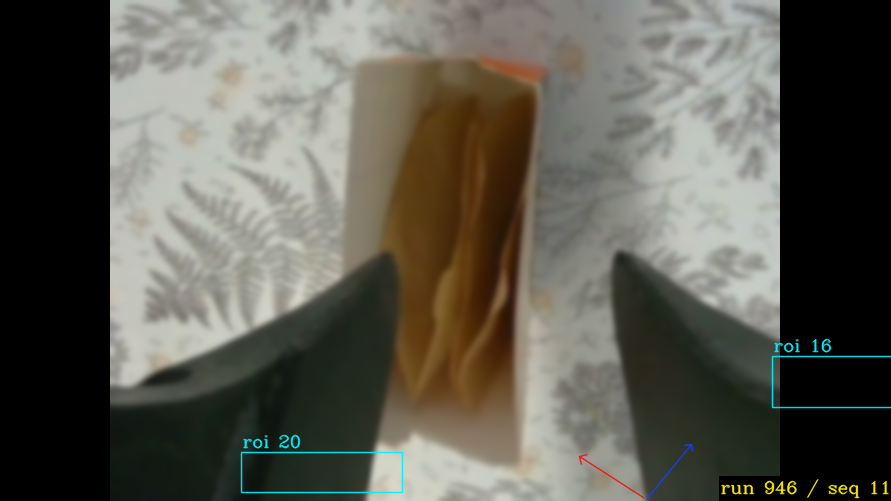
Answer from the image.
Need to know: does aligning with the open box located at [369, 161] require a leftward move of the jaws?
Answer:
Yes.
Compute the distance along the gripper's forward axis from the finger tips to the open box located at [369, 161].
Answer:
5.9 centimeters ahead.
